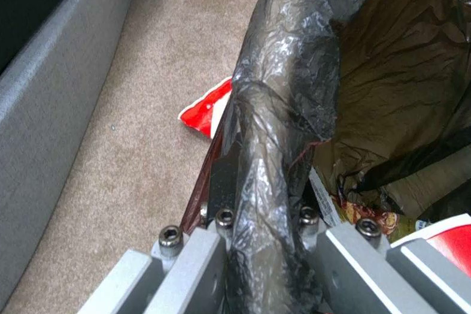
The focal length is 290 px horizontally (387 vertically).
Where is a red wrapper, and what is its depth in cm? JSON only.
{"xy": [205, 109], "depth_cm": 64.3}
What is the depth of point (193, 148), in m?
0.61
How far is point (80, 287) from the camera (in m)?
0.48
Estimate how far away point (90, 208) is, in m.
0.55
